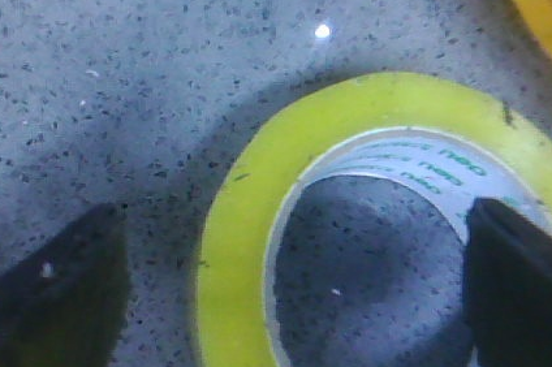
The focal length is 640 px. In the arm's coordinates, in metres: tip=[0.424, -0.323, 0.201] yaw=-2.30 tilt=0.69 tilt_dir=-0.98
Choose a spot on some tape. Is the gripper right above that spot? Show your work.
Tape: at (431, 134)
Where the gripper would land: (256, 281)
Error right in the picture ≈ 0.046 m
Error up in the picture ≈ 0.040 m
Picture right, in the arm's axes = (cos(yaw), sin(yaw)) = (cos(-2.30), sin(-2.30)) = (-0.666, -0.746)
Picture up, in the arm's axes = (-sin(yaw), cos(yaw)) = (0.746, -0.666)
Move = error right · picture right + error up · picture up = 0.046 · (-0.666, -0.746) + 0.040 · (0.746, -0.666) = (-0.001, -0.061) m
Goal = tip + move = (0.424, -0.323) + (-0.001, -0.061) = (0.423, -0.384) m
Length of the move = √((-0.001)² + (-0.061)²) = 0.061 m
Lined up (within 0.02 m)? 0.061 ≥ 0.02, so no
